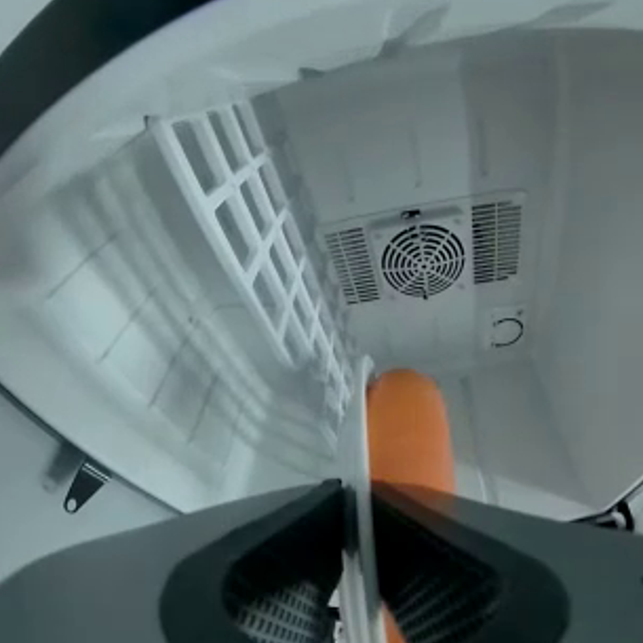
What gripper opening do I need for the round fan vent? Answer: Approx. 7.9 cm
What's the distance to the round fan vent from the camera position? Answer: Approx. 29.7 cm
